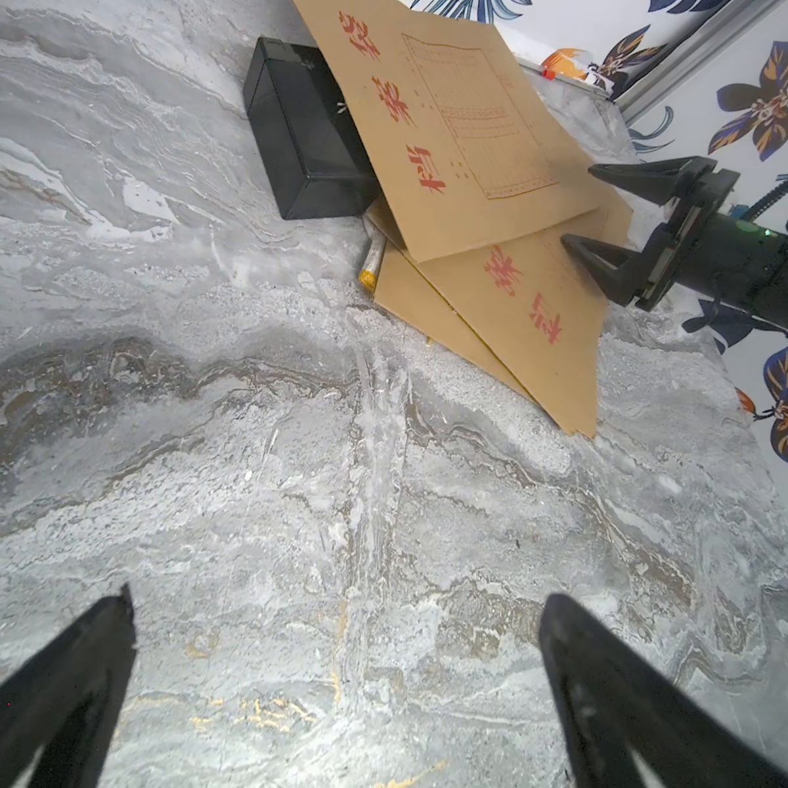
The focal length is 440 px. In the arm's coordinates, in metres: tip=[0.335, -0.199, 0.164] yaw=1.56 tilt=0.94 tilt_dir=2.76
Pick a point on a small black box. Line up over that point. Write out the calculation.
Small black box: pixel (303, 142)
Going straight down, the gripper lands at: (201, 589)
Offset right in the picture ~ 0.027 m
Offset up in the picture ~ 0.244 m
Picture right, in the arm's axes = (cos(yaw), sin(yaw)) = (cos(1.56), sin(1.56)) = (0.011, 1.000)
Picture up, in the arm's axes = (-sin(yaw), cos(yaw)) = (-1.000, 0.011)
Move = offset right * picture right + offset up * picture up = 0.027 * (0.011, 1.000) + 0.244 * (-1.000, 0.011) = (-0.244, 0.030) m
Goal = tip + move = (0.335, -0.199) + (-0.244, 0.030) = (0.091, -0.169) m
Distance to move = sqrt((-0.244)**2 + 0.030**2) = 0.246 m
Lined up to begin with (within 0.02 m)? 0.246 >= 0.02, so no
